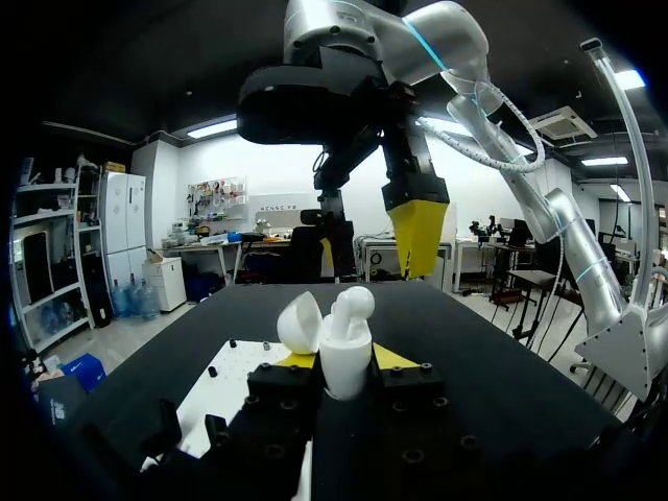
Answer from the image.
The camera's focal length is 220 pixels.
- the spot at (x=246, y=161) camera range: 9.4 feet.
- distance camera to the spot at (x=254, y=275): 8.5 feet.
- the spot at (x=245, y=228) camera depth: 9.9 feet.
- camera depth of the spot at (x=454, y=285): 9.5 feet.
- farther from camera (the spot at (x=440, y=310) vs the spot at (x=296, y=186)): The spot at (x=296, y=186).
- the spot at (x=288, y=238) depth (from camera): 8.5 feet.
